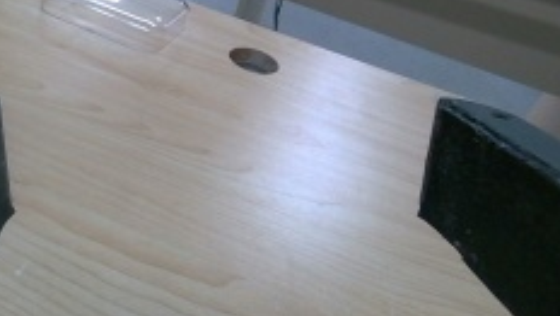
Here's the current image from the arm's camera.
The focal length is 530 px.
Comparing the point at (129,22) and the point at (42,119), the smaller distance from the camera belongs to the point at (42,119).
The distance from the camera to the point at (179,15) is 487 mm.
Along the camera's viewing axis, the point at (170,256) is 284 mm out.
